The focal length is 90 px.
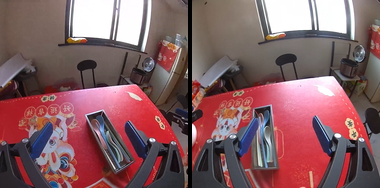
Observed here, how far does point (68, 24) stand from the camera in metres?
0.863

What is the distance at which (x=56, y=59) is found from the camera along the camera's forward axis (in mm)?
1028

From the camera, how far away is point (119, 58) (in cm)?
132.8

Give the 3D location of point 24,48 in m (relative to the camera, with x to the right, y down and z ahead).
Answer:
(-0.864, -0.590, 0.762)

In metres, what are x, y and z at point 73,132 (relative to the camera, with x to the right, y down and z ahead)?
(-0.086, 0.171, 0.358)

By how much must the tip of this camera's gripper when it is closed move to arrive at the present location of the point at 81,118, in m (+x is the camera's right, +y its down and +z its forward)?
(-0.052, 0.081, 0.296)

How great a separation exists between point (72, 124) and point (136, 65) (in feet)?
5.321

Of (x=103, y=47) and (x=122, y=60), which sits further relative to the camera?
(x=122, y=60)

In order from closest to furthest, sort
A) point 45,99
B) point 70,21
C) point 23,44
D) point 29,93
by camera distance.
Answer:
point 45,99 < point 23,44 < point 70,21 < point 29,93

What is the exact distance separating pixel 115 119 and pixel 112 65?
1.132 m

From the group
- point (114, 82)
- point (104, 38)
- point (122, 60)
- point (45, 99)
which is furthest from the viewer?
point (114, 82)

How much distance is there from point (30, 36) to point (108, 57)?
45.14 inches

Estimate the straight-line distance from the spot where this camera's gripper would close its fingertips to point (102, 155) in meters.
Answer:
0.267

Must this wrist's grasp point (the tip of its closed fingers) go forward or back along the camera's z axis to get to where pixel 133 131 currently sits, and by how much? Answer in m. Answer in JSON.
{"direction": "back", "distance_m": 0.039}

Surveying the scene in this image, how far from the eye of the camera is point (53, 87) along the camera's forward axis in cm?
116.5

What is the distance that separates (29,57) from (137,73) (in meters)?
1.555

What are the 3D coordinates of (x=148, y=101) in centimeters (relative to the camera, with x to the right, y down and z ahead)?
(41.7, 5.3, 58.3)

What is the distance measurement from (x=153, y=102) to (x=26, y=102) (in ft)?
7.074

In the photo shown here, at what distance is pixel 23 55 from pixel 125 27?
1611 millimetres

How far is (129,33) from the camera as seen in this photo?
48.44 inches

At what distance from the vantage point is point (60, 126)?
371mm

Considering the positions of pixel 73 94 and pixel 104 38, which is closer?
pixel 73 94

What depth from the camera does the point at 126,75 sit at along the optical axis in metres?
1.548

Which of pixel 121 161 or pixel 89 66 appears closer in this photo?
pixel 121 161

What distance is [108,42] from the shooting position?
1.216 meters

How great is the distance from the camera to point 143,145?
2.65 inches

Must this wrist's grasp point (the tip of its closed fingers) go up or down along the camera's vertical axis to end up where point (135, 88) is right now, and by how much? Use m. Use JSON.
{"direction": "up", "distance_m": 0.085}
